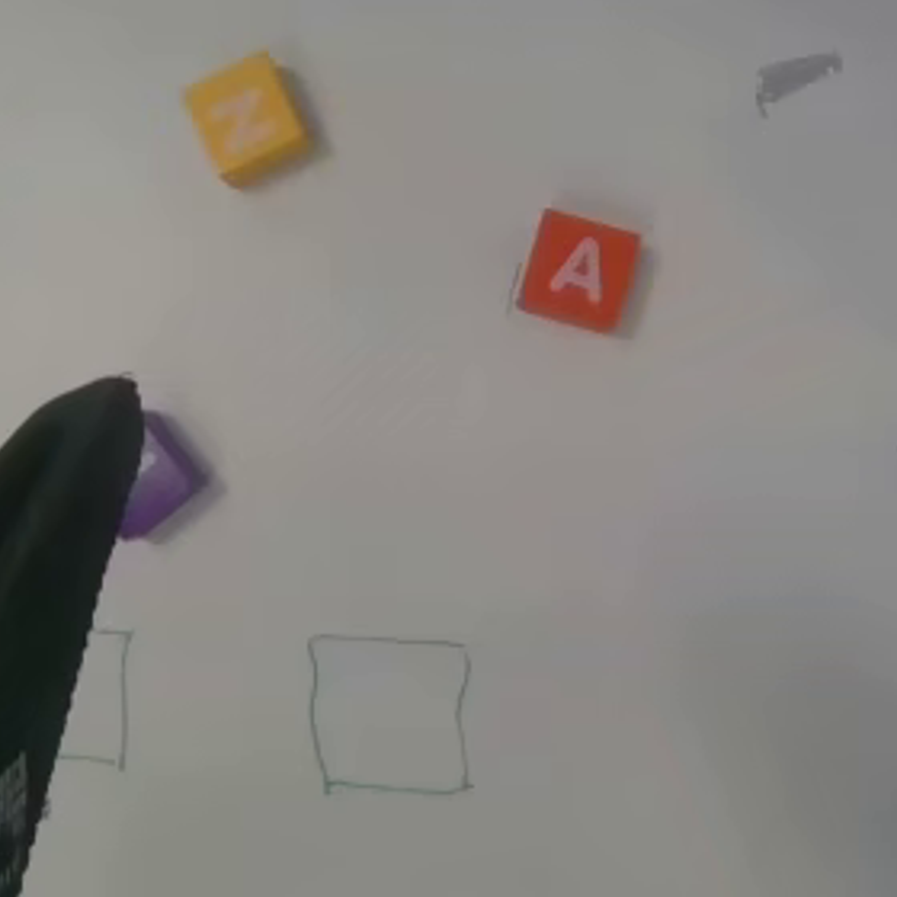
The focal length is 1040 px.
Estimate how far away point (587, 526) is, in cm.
32.5
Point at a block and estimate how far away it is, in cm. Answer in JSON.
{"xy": [238, 104], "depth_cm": 31.5}
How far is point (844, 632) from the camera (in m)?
0.319
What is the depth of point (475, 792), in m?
0.327
